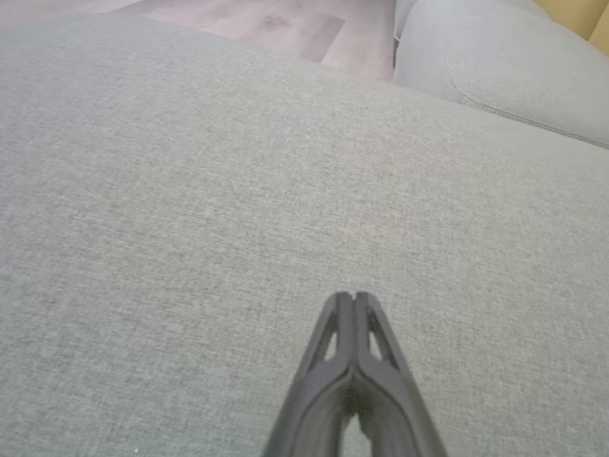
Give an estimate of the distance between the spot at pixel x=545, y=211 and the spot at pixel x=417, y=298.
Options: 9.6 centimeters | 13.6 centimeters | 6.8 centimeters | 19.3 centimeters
13.6 centimeters
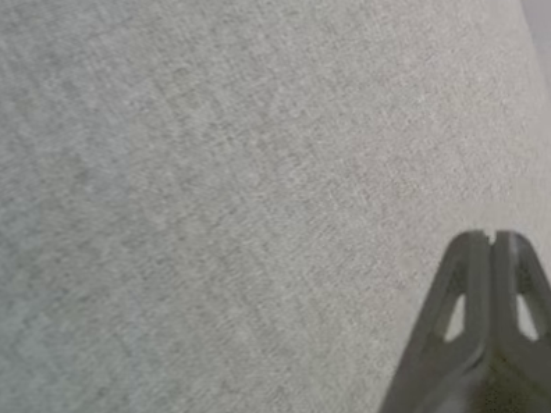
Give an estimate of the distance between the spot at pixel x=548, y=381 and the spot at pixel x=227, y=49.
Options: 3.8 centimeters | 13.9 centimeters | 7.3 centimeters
13.9 centimeters
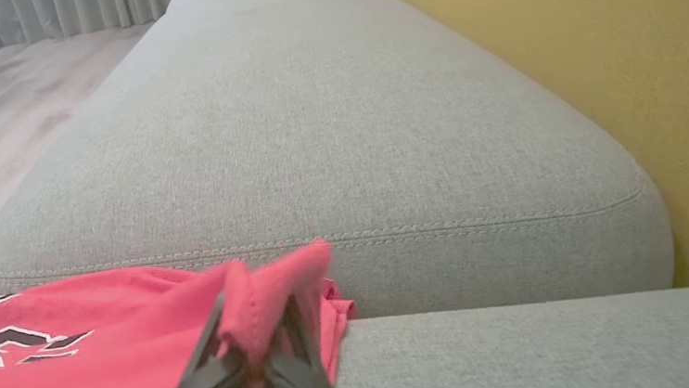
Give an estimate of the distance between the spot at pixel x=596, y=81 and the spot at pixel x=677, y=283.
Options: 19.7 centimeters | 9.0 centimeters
19.7 centimeters
